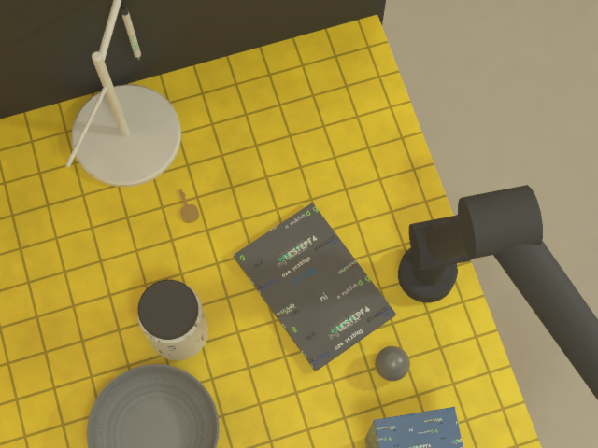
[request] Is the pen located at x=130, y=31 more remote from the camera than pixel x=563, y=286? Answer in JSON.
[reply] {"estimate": true}
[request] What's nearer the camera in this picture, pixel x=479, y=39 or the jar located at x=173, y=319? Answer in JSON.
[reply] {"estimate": "jar located at x=173, y=319"}
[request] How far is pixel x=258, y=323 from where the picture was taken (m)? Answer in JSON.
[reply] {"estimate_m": 1.46}
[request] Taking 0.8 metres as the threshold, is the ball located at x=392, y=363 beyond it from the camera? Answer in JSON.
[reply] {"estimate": true}
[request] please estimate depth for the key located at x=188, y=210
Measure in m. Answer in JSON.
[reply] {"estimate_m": 1.51}
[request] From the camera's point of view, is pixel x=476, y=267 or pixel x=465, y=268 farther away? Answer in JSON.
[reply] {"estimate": "pixel x=476, y=267"}
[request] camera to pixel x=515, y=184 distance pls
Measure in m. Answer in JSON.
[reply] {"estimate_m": 2.48}
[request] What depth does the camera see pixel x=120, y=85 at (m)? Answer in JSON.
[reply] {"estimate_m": 1.56}
